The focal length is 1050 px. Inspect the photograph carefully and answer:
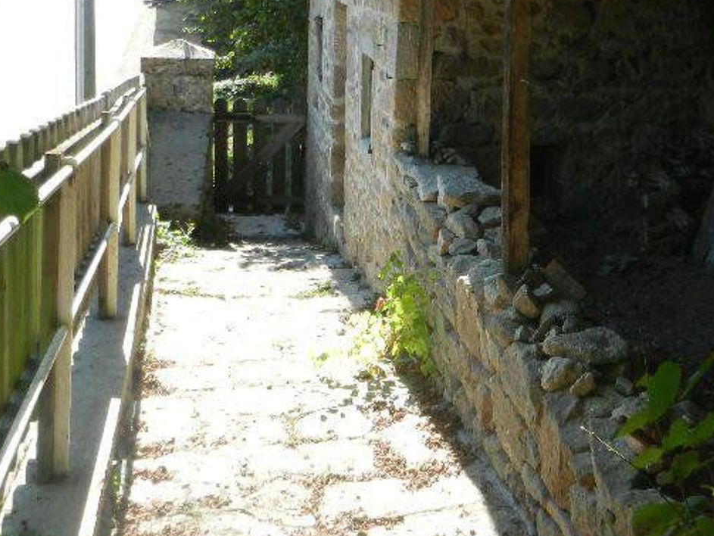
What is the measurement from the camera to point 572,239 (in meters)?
6.21

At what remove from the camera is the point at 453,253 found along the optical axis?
5.31 meters

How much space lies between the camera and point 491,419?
4.60 metres

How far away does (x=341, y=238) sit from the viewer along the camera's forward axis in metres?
9.74

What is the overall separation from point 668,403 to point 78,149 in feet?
9.15

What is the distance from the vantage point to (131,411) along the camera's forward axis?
5.31 m

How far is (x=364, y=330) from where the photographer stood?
258 inches

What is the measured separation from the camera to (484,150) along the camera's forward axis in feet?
21.7

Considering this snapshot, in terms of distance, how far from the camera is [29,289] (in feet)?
10.5

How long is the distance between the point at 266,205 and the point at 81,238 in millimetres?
9076

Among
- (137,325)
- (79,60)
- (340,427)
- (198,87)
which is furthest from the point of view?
(198,87)

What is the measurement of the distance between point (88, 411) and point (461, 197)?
233cm

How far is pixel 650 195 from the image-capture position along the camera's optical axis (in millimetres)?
6452

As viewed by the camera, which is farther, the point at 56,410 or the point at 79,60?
the point at 79,60

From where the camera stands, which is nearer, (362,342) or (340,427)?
(340,427)

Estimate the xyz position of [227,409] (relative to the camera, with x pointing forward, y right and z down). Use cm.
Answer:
(542, -63, 70)

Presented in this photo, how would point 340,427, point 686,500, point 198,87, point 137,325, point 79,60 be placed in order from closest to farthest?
point 686,500, point 340,427, point 137,325, point 79,60, point 198,87

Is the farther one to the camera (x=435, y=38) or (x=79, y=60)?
(x=79, y=60)

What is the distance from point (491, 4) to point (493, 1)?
0.10 feet

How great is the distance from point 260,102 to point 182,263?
16.2 feet

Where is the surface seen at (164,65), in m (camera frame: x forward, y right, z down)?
(11.52, -2.05, -2.18)

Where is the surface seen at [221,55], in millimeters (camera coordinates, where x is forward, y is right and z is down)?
(14897, -1877, -2978)

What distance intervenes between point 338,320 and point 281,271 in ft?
6.76
